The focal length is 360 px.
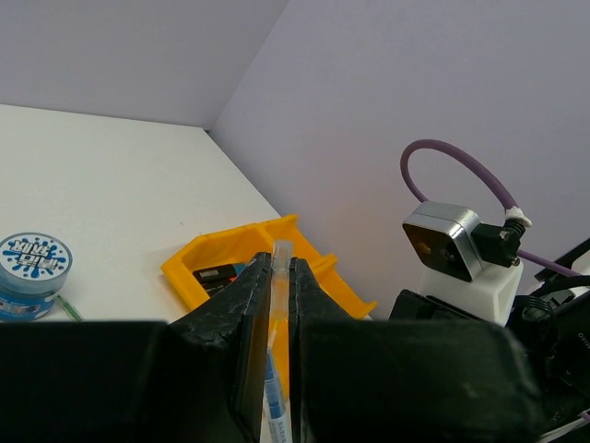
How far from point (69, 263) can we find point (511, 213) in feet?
1.29

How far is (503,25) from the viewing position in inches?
24.85

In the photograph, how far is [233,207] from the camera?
30.46 inches

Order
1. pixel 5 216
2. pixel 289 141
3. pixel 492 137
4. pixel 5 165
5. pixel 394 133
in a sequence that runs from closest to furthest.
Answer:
pixel 5 216
pixel 5 165
pixel 492 137
pixel 394 133
pixel 289 141

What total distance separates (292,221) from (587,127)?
0.54 metres

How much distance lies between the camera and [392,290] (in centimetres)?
81.2

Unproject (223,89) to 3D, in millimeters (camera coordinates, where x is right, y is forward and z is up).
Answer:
(-178, 899, 338)

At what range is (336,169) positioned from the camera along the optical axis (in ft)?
2.73

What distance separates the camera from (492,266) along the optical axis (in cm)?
20.9

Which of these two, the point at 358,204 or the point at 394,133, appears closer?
the point at 394,133

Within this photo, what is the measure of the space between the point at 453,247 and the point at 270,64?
0.79 metres

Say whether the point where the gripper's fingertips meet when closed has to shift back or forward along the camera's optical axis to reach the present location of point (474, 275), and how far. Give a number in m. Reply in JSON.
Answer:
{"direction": "forward", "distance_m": 0.057}

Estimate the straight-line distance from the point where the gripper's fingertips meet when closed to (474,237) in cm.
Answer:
11.8

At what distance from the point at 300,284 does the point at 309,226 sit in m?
0.78

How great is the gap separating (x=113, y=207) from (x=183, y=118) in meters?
0.40

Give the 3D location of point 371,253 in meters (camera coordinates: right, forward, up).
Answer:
(0.174, 0.821, -0.064)

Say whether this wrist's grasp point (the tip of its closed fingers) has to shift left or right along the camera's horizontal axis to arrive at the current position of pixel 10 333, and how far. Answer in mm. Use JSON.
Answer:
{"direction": "left", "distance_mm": 21}

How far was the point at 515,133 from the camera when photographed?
649 millimetres

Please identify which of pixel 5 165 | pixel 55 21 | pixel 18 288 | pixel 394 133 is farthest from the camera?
pixel 394 133

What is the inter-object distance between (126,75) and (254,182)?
1.249 feet

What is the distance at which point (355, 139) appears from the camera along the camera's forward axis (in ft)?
2.62

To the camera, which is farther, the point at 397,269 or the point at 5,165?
the point at 397,269

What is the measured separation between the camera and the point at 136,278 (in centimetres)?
49.2

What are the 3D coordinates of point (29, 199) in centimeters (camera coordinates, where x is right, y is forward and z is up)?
(-35.4, 47.6, 3.3)

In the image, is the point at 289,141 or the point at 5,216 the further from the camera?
the point at 289,141

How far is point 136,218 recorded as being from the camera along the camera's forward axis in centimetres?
57.4

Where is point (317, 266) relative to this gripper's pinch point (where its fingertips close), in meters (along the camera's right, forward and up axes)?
(0.047, 0.507, -0.058)
